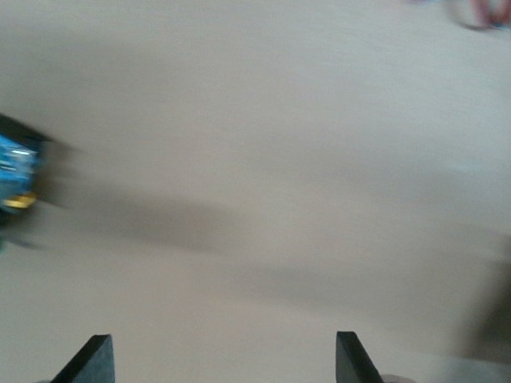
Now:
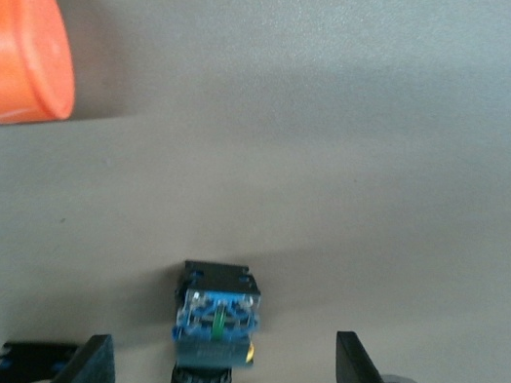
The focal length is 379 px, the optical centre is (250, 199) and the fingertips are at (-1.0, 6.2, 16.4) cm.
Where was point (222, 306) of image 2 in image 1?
out of view
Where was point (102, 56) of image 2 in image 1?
out of view
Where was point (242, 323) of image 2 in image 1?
[9, 167]
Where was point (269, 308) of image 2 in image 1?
[62, 183]
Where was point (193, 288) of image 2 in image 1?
out of view
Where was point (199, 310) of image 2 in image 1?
out of view
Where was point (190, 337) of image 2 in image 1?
out of view
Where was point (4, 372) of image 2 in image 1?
out of view
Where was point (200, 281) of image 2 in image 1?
out of view
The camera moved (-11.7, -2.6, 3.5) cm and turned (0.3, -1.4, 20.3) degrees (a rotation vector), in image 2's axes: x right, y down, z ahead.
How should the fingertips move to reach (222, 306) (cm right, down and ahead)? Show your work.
Match in image 1: out of view, so can't triangulate
Depth: about 16.4 cm
Right of the camera = (x - centre x) * depth / focal length = (222 - 250) * 16.4 / 379 = -1.2 cm
Down from the camera = (y - centre y) * depth / focal length = (306 - 199) * 16.4 / 379 = 4.6 cm
Offset = (right, down, depth) - fingertips = (-1.2, 4.6, 16.4) - (-1.0, 6.2, 16.4) = (-0.2, -1.6, 0.0) cm
If I closed now, would that point be between the fingertips? maybe
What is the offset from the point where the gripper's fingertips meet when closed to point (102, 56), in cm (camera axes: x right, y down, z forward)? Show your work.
Match in image 1: out of view, so can't triangulate
Depth: about 14.8 cm
Right of the camera = (x - centre x) * depth / focal length = (102 - 250) * 14.8 / 379 = -5.8 cm
Down from the camera = (y - centre y) * depth / focal length = (56 - 199) * 14.8 / 379 = -5.6 cm
Offset = (right, down, depth) - fingertips = (-5.8, -5.6, 14.8) - (-1.0, 6.2, 16.4) = (-4.8, -11.8, -1.6) cm
If I closed now, would that point be between the fingertips? no
